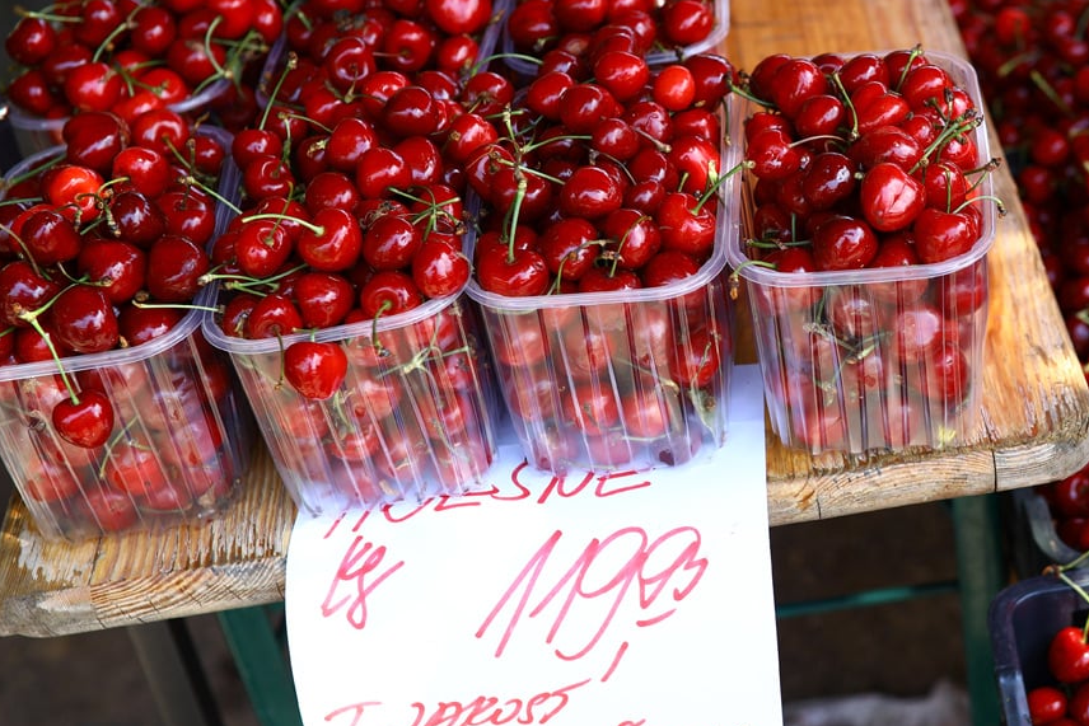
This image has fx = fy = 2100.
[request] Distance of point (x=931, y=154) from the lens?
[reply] 856mm
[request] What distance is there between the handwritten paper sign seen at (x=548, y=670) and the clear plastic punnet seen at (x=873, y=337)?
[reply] 200mm
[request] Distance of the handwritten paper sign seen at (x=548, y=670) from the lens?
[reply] 893mm
